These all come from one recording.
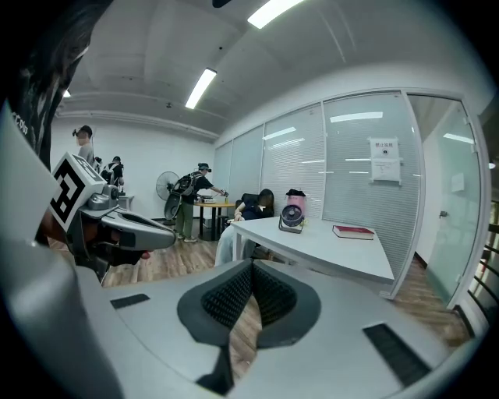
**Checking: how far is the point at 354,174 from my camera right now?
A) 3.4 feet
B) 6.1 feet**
A)

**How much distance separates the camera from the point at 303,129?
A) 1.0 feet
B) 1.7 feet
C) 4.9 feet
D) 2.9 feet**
C)

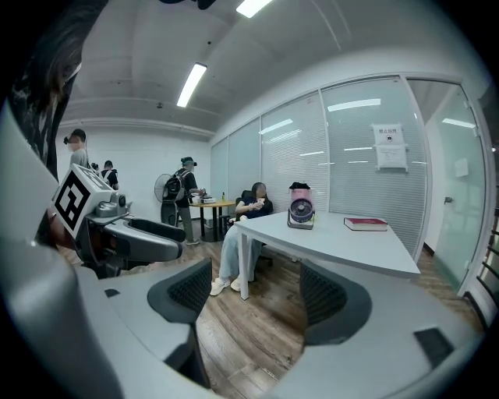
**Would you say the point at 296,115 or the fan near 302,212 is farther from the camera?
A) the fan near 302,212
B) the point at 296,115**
B)

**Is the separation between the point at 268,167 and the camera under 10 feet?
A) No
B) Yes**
B)

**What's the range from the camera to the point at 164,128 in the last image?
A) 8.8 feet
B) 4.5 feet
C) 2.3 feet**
A)

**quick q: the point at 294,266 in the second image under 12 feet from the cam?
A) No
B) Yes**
B)

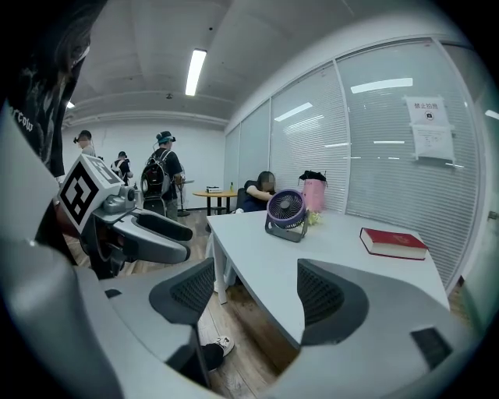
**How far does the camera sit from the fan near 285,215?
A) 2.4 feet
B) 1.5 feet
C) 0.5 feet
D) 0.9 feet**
B)

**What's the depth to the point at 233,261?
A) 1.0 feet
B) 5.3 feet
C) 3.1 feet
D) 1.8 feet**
A)

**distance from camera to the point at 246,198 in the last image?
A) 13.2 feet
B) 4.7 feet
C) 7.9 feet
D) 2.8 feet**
B)

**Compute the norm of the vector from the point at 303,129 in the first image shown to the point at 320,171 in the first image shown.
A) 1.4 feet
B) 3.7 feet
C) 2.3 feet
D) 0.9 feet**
C)

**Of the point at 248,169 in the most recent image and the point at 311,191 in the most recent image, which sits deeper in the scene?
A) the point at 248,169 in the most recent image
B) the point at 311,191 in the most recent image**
A)

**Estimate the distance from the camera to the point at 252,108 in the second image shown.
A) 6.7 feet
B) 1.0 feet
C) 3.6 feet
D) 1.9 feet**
A)

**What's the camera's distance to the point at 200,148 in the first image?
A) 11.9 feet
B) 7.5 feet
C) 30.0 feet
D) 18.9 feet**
A)

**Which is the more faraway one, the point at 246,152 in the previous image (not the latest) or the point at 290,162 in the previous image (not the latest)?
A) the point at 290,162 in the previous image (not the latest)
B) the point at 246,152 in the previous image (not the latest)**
B)

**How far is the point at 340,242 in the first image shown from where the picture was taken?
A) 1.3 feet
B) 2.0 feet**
B)

